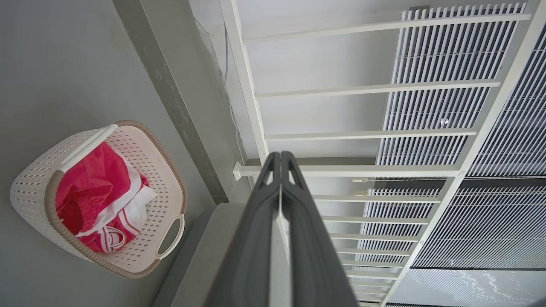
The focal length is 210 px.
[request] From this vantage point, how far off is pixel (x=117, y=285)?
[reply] 47.6 centimeters
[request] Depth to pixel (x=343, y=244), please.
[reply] 135.8 centimeters
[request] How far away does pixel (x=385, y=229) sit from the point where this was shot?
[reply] 117.8 centimeters
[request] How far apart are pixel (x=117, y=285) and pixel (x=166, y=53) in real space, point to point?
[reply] 61.0 centimeters
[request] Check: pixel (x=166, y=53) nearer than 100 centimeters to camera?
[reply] yes
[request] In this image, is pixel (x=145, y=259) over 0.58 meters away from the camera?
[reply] no
